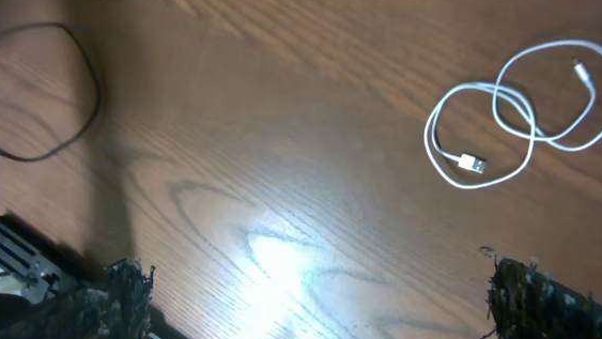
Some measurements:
Operator: Is the point at (545, 171) in front of the point at (513, 295), as seen from the camera? Yes or no?
Robot: no
Operator: Quick sanity check: the point at (565, 167) more than 70 centimetres out from the camera? Yes or no?
Robot: no
Operator: The point at (137, 200) closer than 20 centimetres to the lens? Yes or no?
Robot: no
Operator: So how far away from us is the point at (246, 214) in this picture? A rough figure will do. Reply in plain English.
Robot: About 43 centimetres from the camera.
